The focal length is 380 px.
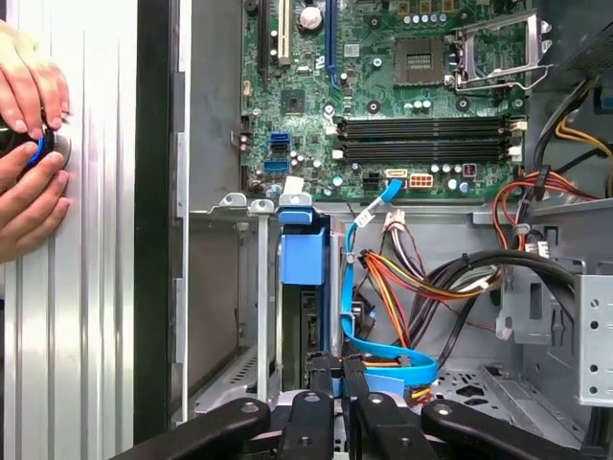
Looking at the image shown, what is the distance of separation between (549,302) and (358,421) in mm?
227

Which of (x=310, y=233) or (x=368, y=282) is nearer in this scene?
(x=310, y=233)

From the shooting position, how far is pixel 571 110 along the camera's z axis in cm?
29.1

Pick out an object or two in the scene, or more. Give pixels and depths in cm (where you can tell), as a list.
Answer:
- bundled cables [412,278]
- disk [305,288]: 20.3 cm

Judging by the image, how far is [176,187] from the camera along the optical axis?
19.8cm

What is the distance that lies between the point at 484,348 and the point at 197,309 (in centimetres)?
24.8

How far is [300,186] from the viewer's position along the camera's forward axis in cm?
29.1

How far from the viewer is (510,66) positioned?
31.3 cm

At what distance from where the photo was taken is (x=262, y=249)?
8.06 inches

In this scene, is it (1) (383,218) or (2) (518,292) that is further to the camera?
(1) (383,218)

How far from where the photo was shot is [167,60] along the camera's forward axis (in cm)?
19.3

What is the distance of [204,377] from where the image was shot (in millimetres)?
256

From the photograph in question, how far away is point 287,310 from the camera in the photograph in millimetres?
204

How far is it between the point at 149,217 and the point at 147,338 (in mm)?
63

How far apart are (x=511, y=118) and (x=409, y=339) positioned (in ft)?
0.65

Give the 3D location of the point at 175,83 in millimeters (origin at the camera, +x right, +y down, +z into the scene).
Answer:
(-68, -79, 197)

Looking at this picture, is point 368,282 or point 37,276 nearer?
point 368,282

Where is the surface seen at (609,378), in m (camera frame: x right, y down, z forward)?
(0.140, 0.066, 0.173)
